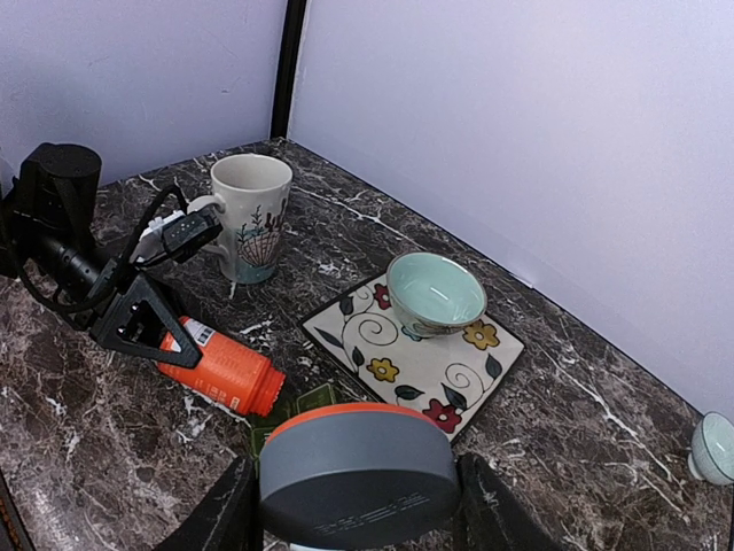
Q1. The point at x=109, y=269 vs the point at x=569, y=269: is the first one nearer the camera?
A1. yes

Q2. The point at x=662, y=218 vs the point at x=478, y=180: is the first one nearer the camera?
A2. yes

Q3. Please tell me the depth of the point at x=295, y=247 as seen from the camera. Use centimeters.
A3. The estimated depth of the point at x=295, y=247 from the camera is 55.4 cm.

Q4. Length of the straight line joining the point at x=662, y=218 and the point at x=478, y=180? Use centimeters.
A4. Measured in 3D, the distance from the point at x=662, y=218 to the point at x=478, y=180 is 30.7 cm.

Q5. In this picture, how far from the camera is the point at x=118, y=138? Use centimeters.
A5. The depth of the point at x=118, y=138 is 60.1 cm.

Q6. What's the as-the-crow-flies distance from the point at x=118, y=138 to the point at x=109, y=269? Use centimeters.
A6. distance from the point at x=118, y=138 to the point at x=109, y=269 is roughly 48.7 cm

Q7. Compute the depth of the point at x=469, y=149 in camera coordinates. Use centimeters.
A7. The camera sees the point at x=469, y=149 at a depth of 61.4 cm.

